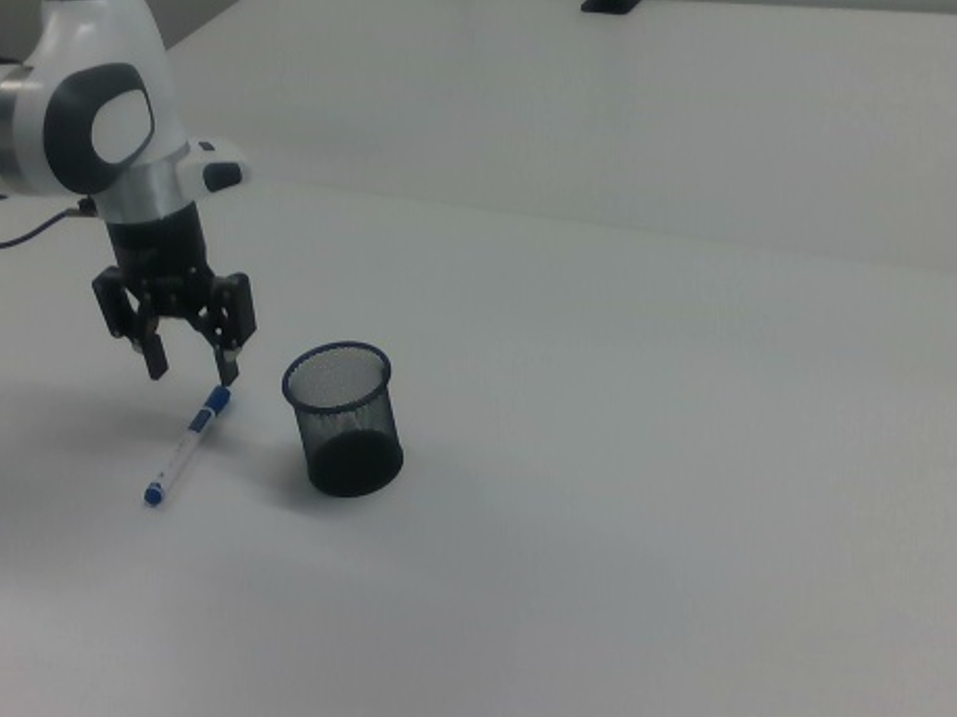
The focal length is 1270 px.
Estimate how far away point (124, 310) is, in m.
1.127
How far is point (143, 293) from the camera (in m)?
1.071
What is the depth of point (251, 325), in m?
1.084
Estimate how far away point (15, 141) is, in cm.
88.1
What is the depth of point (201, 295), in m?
1.063
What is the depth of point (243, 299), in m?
1.069
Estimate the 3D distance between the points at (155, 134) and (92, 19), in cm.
10.3
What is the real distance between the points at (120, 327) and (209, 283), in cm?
10.9
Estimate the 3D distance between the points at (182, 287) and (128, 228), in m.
0.071
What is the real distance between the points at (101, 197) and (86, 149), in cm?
11.9
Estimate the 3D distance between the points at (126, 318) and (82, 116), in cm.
28.6
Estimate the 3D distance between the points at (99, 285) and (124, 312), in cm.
4.5
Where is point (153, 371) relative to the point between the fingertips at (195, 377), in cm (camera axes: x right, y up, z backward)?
-3.7, 0.6, 0.0
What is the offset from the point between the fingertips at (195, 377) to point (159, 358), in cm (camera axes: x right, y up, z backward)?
-3.3, 1.6, -0.8
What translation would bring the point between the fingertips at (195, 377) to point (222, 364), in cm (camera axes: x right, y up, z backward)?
3.0, 1.4, 3.4
